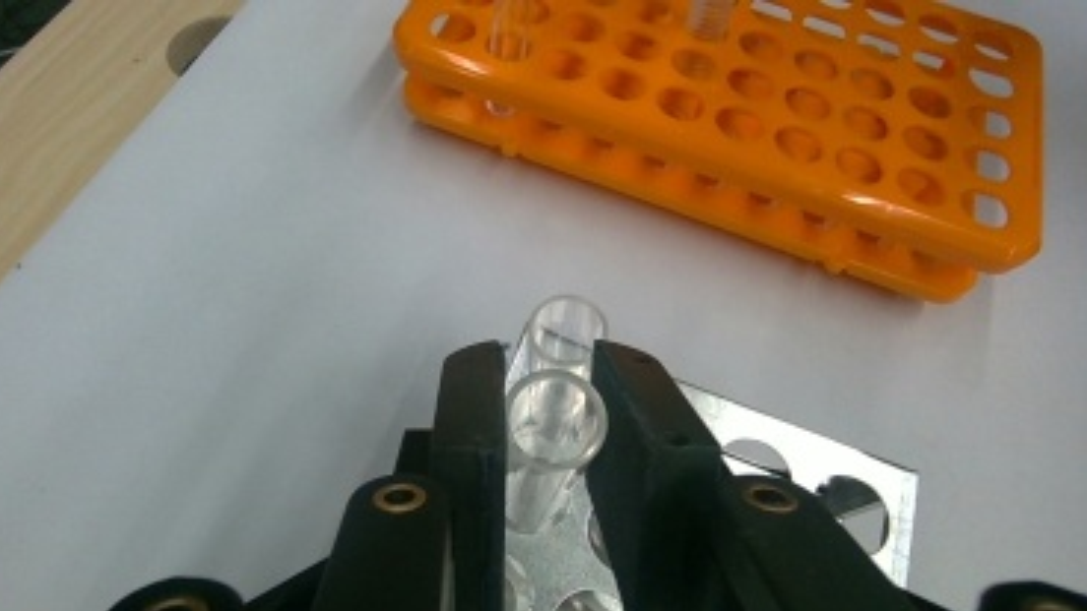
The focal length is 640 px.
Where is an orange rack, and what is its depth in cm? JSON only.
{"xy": [834, 131], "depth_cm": 23.3}
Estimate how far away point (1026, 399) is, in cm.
24.7
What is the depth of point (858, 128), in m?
0.240
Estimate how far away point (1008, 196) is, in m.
0.225
